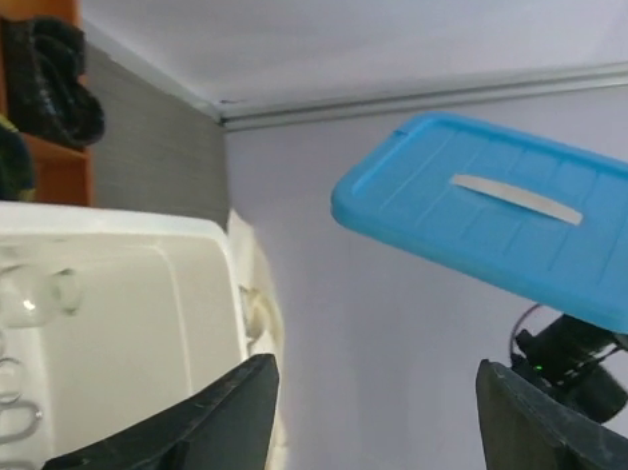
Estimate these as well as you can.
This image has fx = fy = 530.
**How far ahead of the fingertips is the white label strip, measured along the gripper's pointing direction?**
Projected onto the approach axis, the distance from the fingertips to the white label strip comes to 33.4cm.

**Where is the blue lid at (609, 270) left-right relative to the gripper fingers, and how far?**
The left/right gap between the gripper fingers and the blue lid measures 20.1cm right.

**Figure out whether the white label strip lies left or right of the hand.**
To bring the tool in line with the white label strip, nudge it right.

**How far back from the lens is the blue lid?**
Looking through the camera, the blue lid is about 45.7cm away.

